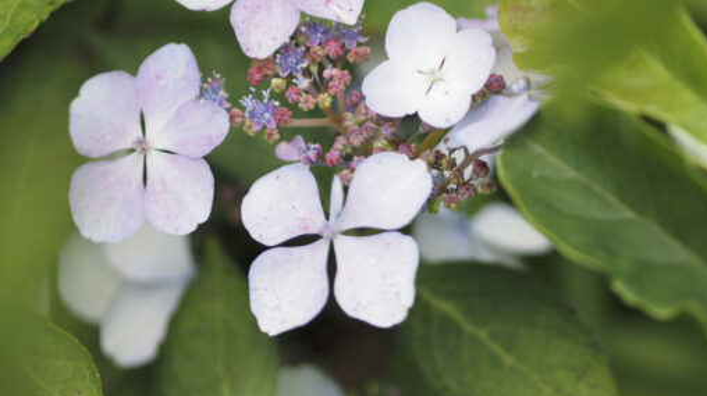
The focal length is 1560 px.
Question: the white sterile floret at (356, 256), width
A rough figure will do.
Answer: 3 centimetres

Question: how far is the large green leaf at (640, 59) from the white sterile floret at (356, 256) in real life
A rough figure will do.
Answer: 5 centimetres

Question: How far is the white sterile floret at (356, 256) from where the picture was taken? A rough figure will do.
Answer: 22 centimetres

